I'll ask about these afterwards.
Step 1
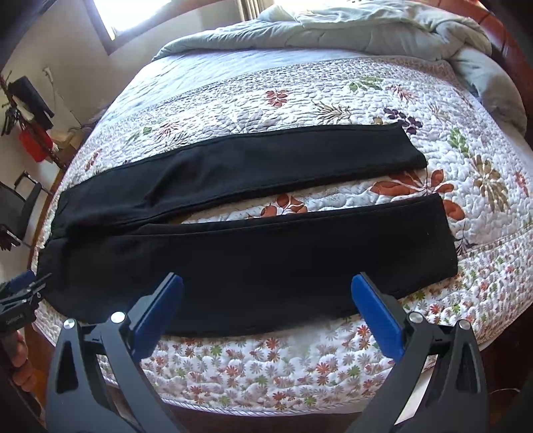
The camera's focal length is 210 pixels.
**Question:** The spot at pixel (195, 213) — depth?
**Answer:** 11.2 in

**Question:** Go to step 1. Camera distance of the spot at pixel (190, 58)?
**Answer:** 32.1 in

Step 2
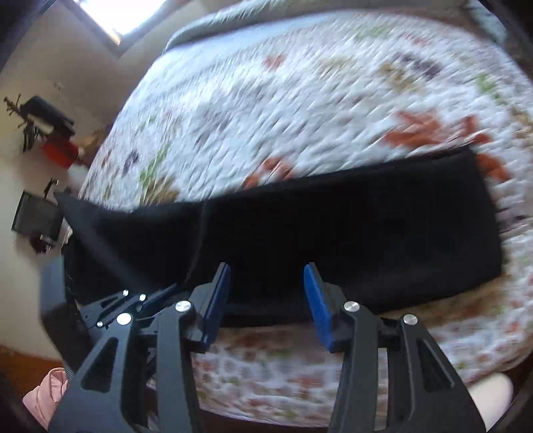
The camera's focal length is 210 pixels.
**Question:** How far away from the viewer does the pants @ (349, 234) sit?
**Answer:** 6.4 in

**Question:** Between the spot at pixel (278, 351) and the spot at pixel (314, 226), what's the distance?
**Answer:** 4.5 in

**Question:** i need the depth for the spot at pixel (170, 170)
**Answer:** 12.1 in

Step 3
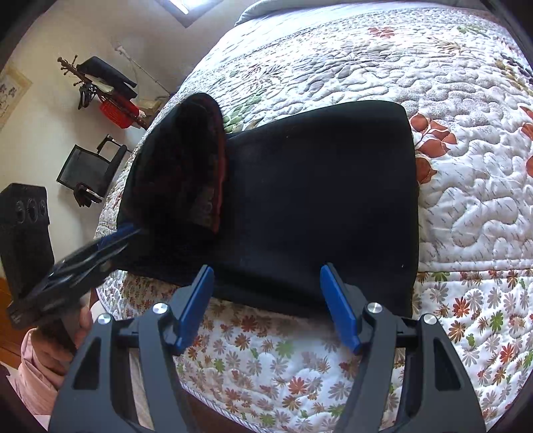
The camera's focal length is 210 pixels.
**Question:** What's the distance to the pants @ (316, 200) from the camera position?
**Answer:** 5.4 in

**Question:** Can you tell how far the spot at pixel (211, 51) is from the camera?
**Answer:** 33.3 in

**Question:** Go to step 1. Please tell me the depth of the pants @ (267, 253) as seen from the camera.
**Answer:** 9.2 in

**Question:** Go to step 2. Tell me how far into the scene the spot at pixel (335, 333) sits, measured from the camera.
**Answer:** 2.7 in

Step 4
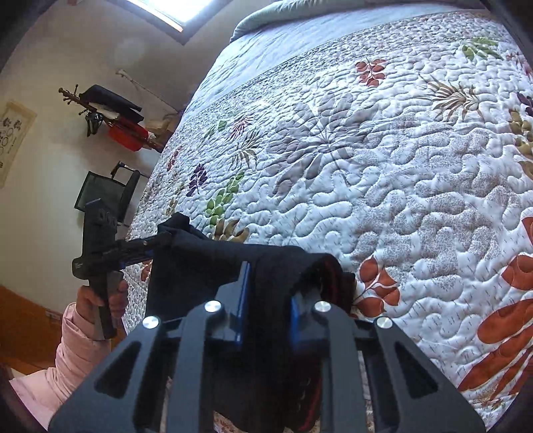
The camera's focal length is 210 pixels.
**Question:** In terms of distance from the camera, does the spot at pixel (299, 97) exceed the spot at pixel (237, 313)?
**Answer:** yep

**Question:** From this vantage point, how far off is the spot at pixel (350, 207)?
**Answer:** 7.0 in

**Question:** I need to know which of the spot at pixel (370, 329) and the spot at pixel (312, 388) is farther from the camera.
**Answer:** the spot at pixel (312, 388)

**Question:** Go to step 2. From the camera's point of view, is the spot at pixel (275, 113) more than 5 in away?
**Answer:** yep

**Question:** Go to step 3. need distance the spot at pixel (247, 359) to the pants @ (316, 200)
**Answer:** 5.1 in

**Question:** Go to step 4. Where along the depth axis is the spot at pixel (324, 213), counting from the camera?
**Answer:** 7.7 in

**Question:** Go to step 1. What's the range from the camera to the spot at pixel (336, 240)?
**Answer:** 8.9 in

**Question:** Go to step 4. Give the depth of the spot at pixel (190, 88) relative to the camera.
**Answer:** 76.9 in

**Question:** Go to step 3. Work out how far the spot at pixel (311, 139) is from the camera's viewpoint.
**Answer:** 5.7 in

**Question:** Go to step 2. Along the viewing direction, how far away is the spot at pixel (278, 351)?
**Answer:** 5.9 in

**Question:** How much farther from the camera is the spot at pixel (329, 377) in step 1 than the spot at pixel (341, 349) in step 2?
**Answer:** 3.8 in

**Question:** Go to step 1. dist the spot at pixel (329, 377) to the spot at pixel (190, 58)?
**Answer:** 52.7 in

